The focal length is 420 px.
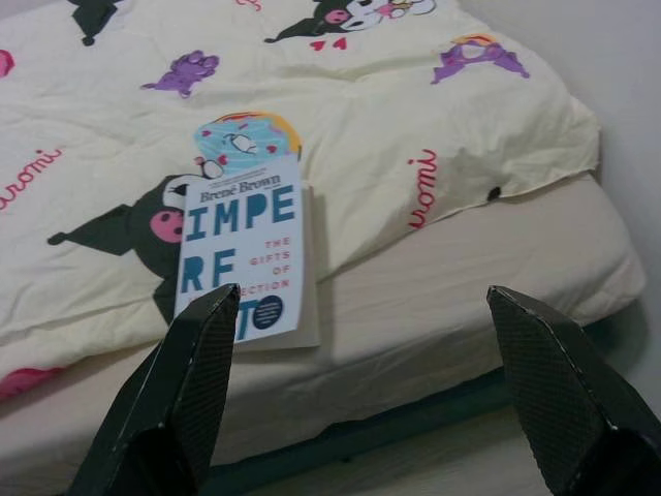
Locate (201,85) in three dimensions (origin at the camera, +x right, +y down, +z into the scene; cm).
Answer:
(-18.3, -23.0, 60.4)

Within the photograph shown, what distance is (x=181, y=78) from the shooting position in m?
0.618

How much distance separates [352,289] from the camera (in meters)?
0.457

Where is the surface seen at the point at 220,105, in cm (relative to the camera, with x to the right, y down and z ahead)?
(-14.9, -19.1, 57.6)

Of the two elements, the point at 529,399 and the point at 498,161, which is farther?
the point at 498,161

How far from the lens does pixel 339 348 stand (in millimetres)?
423

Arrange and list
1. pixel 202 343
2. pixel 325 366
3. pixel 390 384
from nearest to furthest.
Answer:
pixel 202 343, pixel 325 366, pixel 390 384

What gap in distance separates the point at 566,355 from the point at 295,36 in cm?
67.3

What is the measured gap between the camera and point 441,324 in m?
0.440

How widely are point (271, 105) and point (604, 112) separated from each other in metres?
0.427

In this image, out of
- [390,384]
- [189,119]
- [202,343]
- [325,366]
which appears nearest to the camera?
[202,343]

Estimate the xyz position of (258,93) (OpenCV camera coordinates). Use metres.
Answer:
(-0.099, -0.211, 0.585)

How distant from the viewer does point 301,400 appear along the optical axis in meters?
0.444

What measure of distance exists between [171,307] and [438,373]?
0.307 meters

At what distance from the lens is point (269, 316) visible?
38.9 centimetres

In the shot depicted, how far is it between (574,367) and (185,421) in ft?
0.224

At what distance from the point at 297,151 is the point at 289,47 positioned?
0.222 meters

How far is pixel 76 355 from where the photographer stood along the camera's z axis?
401 millimetres

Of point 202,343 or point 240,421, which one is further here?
point 240,421

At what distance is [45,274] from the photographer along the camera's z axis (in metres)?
0.424

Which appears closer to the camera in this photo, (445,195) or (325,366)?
(325,366)

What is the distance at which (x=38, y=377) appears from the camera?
1.297 ft

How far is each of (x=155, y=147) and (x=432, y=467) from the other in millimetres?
687
